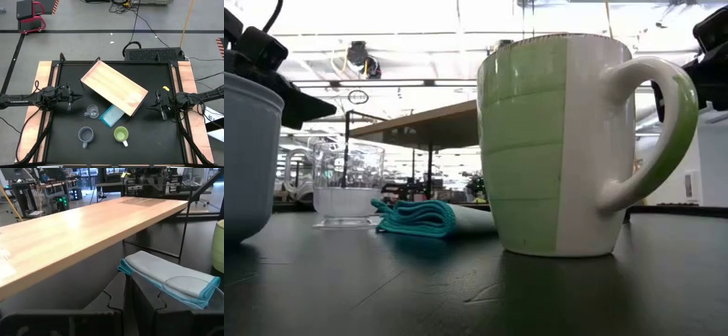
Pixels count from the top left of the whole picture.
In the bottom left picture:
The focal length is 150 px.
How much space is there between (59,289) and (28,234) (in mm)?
155

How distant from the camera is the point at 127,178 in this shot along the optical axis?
1.581ft

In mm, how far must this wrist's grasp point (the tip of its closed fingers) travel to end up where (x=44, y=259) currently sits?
91

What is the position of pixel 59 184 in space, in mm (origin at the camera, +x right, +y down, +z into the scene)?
(-1345, -1758, 3925)

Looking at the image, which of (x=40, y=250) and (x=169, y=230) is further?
(x=169, y=230)

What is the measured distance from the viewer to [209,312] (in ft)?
0.114

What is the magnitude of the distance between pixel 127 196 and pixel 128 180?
48 mm

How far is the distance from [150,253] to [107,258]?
12.6 cm

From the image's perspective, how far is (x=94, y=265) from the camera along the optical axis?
412 mm

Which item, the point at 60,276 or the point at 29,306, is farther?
the point at 60,276

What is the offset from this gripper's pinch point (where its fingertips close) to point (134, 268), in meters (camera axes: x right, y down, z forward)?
(0.042, 0.020, 0.251)

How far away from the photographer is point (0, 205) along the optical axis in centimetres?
486.6

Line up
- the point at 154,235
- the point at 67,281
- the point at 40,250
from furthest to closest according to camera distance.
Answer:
1. the point at 154,235
2. the point at 67,281
3. the point at 40,250

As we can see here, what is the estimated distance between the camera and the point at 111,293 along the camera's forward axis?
0.072 m

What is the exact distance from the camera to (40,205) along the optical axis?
409.3cm

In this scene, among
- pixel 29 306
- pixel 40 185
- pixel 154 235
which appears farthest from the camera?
pixel 40 185

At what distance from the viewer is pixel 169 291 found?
0.917ft

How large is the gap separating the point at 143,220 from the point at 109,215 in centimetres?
7.2

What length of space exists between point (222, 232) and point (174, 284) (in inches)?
5.85

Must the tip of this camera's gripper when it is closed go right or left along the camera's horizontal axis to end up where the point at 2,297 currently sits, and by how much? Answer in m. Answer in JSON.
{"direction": "left", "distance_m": 0.098}

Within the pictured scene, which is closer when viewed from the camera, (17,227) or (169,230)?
(17,227)

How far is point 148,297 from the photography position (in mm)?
68

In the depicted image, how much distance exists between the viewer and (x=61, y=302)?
0.298m

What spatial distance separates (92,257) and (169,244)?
24.7 centimetres

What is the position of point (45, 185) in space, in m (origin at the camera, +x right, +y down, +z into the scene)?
(-1.687, -1.701, 3.850)

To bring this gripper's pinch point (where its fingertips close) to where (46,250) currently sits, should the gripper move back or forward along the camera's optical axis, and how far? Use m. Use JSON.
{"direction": "forward", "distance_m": 0.060}

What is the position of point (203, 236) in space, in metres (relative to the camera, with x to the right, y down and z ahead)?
(0.318, -0.054, 0.515)
